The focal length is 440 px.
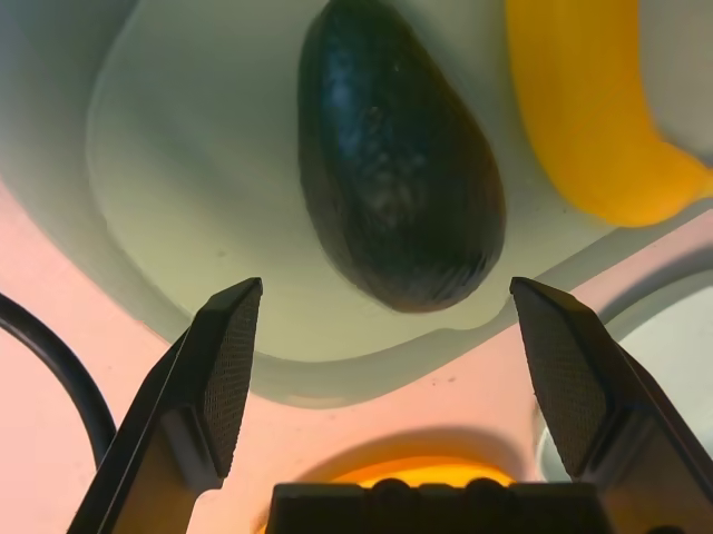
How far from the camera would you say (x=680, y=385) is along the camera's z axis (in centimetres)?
27.5

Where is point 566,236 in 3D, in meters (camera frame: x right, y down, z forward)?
(0.101, -0.014, 0.203)

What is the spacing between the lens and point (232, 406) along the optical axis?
9.7 cm

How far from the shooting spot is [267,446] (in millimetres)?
247

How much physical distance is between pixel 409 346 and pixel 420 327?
1.3 cm

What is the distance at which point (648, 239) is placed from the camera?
21.3 centimetres

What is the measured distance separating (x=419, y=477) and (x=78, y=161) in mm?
231

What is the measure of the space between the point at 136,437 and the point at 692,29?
0.223 m

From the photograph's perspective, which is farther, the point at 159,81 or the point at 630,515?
the point at 159,81

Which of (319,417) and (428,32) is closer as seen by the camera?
(428,32)

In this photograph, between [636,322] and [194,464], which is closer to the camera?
[194,464]

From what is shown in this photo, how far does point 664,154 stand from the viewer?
0.164 metres

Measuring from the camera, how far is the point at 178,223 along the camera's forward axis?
169mm

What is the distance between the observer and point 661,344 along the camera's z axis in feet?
0.813

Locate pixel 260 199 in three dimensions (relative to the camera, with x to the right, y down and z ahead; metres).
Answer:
(-0.035, -0.026, 0.169)

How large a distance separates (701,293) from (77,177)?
296mm

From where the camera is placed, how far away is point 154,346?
19.8cm
